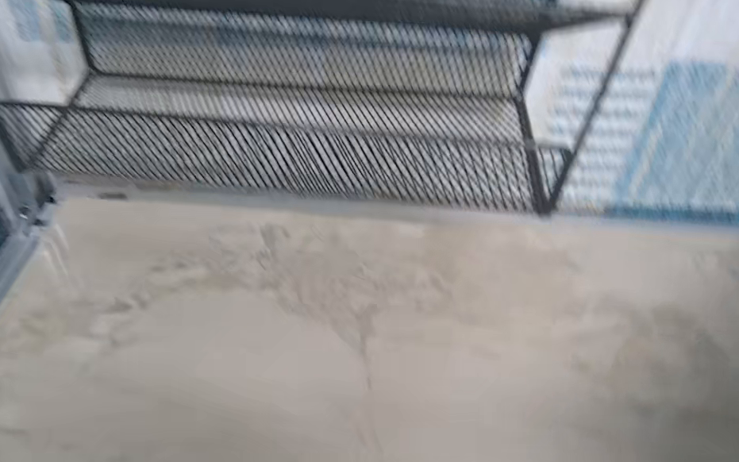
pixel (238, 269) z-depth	369 mm
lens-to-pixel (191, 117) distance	397 mm
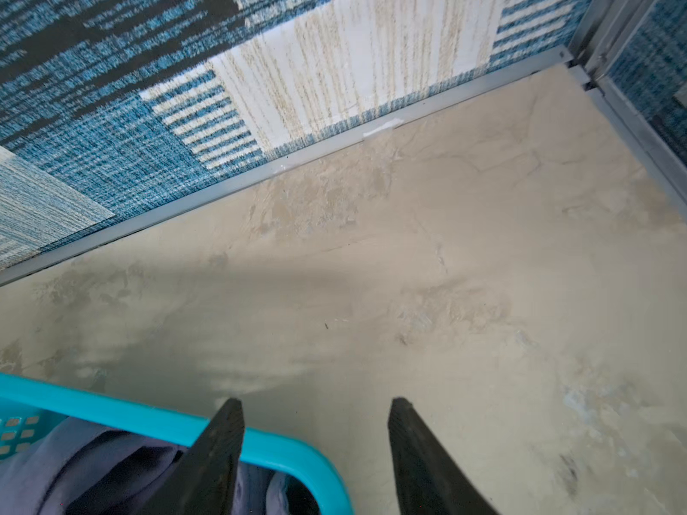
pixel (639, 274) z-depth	228 mm
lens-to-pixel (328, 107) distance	305 mm
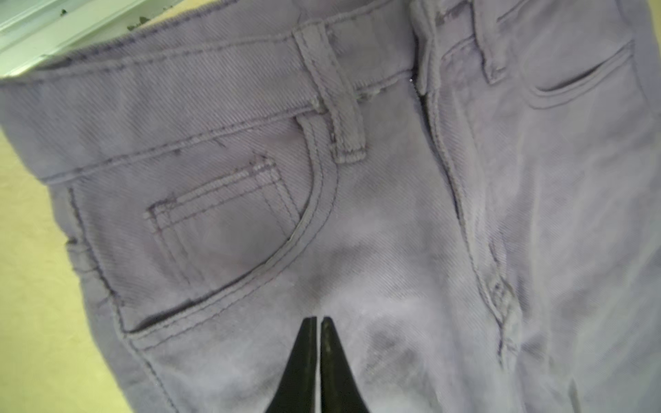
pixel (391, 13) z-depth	110 mm
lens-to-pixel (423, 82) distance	113 mm
